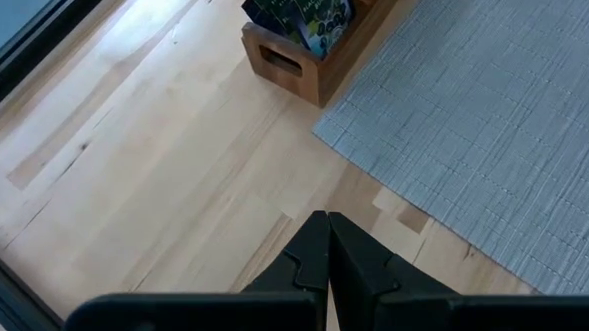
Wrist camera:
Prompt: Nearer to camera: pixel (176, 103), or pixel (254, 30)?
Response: pixel (254, 30)

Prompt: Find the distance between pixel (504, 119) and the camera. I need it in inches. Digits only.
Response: 11.4

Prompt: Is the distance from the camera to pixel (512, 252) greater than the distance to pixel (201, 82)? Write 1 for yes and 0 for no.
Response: 0

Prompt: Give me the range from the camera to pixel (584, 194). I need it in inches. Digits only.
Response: 10.4

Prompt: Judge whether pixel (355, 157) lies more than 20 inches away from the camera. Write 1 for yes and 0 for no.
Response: 0

